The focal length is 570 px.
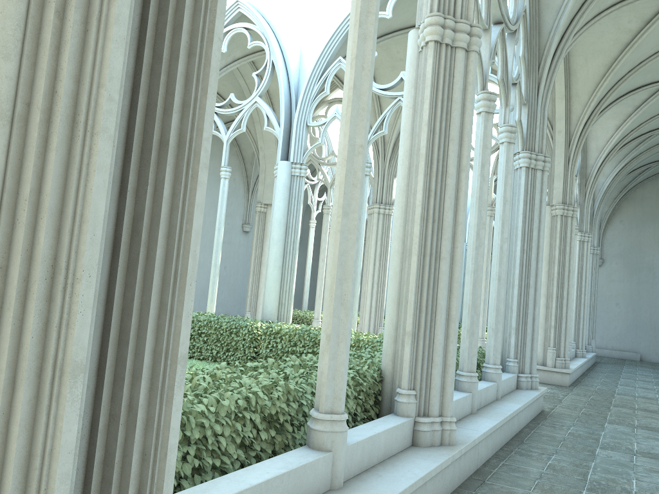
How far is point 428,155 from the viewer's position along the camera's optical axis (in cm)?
493

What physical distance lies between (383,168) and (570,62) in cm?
520

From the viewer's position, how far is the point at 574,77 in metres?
12.7

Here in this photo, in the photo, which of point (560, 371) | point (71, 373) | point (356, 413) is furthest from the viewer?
point (560, 371)

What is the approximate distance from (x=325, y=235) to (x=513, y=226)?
25.5ft

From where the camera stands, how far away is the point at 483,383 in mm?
7253

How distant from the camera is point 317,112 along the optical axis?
17.0 metres

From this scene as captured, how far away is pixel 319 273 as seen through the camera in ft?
53.0

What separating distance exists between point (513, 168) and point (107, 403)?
8510 mm

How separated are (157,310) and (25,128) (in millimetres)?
687

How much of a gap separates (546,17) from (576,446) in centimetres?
640

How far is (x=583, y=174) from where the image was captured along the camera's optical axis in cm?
1715

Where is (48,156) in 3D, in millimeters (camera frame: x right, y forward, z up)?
(-773, 1571, 249)

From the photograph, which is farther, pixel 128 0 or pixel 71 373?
pixel 128 0

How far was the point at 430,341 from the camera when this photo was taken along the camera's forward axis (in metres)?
4.87

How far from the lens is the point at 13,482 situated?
4.90 feet

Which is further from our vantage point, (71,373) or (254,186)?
(254,186)

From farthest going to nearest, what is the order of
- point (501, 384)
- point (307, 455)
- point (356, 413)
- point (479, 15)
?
point (501, 384) > point (479, 15) > point (356, 413) > point (307, 455)

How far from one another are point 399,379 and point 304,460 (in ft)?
5.86

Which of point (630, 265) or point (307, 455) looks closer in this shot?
point (307, 455)

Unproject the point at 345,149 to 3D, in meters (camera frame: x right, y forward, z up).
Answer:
(0.11, 3.65, 0.62)

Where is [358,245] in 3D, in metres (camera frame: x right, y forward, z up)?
(0.18, 3.66, 0.01)

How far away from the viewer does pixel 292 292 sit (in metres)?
11.2
